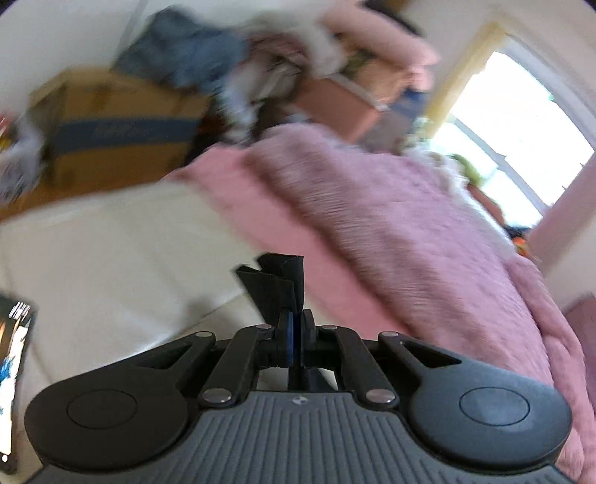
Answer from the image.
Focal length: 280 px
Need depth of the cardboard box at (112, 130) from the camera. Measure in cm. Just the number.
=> 79
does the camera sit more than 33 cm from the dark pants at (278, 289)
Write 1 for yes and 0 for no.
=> 0
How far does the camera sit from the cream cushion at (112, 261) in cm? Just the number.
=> 26
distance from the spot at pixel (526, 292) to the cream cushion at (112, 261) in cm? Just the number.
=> 191
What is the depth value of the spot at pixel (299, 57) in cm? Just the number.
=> 116
